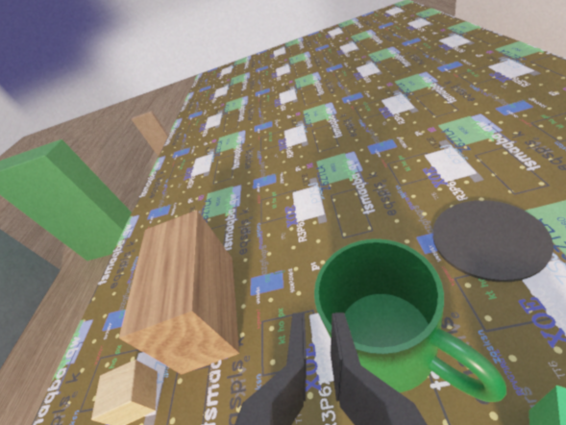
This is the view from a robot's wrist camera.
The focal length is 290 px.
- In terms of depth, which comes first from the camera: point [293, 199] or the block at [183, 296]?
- The block at [183, 296].
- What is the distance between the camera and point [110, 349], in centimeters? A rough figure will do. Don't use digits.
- Thirty centimetres.
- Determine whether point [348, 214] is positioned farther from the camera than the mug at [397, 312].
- Yes.
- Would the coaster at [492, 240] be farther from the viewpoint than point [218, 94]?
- No.
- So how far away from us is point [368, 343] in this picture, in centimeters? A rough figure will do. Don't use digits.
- Twenty-two centimetres.
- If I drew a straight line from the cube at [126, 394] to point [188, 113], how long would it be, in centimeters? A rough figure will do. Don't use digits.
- Sixty-three centimetres.
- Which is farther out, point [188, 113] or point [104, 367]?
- Point [188, 113].
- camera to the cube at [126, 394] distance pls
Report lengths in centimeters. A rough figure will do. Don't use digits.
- Twenty-three centimetres.
